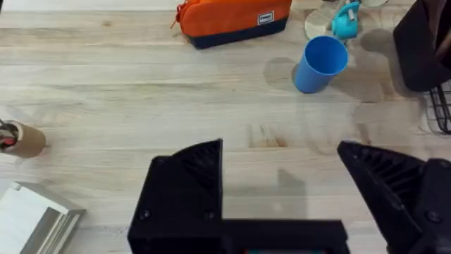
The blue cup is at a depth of 0.503 m.
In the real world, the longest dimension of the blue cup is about 0.116 m.
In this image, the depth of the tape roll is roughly 0.456 m.
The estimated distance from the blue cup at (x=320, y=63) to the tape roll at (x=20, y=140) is 0.572 m.
